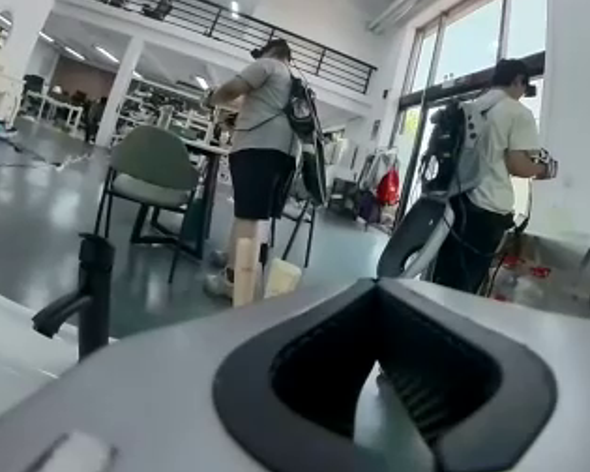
* **the surface at x=409, y=45 → the green chair located at x=150, y=178 length (feet):** 18.9
* **distance the surface at x=589, y=135 to the surface at x=401, y=81 (feet):** 14.0
* **the green chair located at x=150, y=178 observed depth (feet):** 4.6
* **the surface at x=165, y=38 to the surface at x=317, y=190 straight line (feet):** 18.3
* **the surface at x=401, y=81 z distance from camera (feet):** 16.0
* **camera range to the surface at x=557, y=221 (feet):** 5.8
* **the surface at x=409, y=45 observed depth (feet):** 15.3
* **distance from camera to the surface at x=399, y=0 (feet):** 13.3
